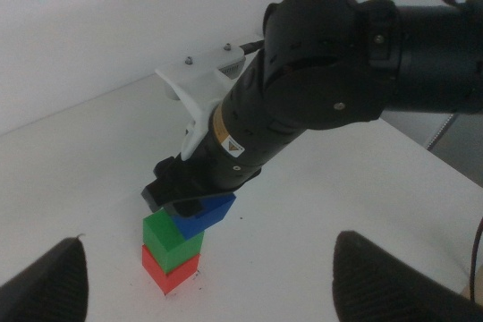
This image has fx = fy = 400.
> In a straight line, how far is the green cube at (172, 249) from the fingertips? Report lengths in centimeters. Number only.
31.1
